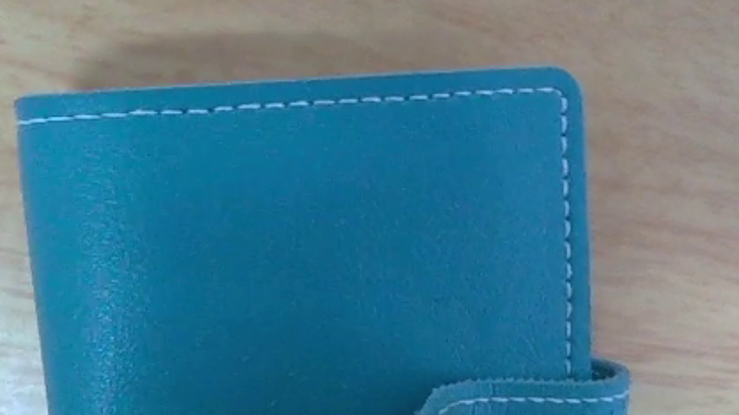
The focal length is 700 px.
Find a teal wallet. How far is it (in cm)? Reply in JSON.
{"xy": [286, 268], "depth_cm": 9.0}
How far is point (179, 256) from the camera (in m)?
0.088
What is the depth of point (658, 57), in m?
0.115
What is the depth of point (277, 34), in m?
0.100
